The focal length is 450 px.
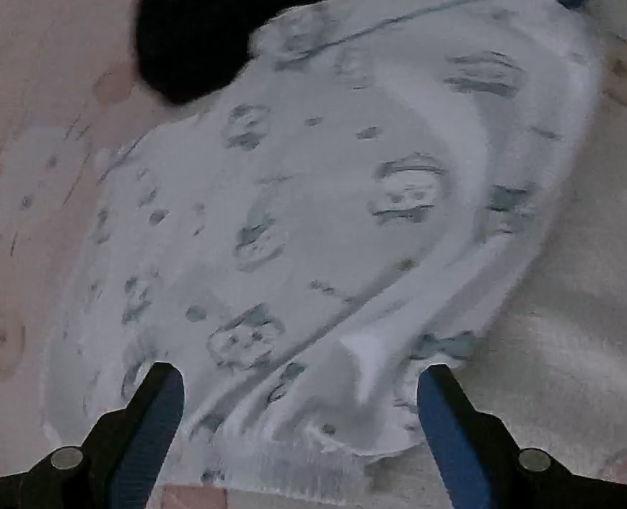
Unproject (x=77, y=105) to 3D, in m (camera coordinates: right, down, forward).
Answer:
(-0.301, -0.190, 0.489)

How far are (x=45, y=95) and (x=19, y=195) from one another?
14.3 cm

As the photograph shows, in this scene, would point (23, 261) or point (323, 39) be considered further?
point (23, 261)

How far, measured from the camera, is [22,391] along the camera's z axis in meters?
0.330

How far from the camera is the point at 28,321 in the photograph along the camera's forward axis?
365mm

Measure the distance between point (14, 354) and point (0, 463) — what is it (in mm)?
110

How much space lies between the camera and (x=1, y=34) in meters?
0.454

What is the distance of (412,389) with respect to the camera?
0.154 metres

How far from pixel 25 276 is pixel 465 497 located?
1.502 feet

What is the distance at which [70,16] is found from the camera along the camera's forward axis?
500 millimetres

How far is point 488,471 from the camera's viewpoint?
0.071m

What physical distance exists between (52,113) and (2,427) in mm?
380

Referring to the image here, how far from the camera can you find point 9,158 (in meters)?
0.447

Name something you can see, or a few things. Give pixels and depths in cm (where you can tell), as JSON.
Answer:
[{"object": "pale blue printed garment", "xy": [341, 222]}, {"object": "black garment", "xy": [226, 13], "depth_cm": 29.9}, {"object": "white towel-like cloth", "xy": [401, 109]}]

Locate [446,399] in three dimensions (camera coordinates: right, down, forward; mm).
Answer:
(31, 33, 95)

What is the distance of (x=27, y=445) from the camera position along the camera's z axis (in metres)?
0.301

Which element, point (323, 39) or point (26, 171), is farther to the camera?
point (26, 171)

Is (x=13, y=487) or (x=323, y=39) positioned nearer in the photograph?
(x=13, y=487)
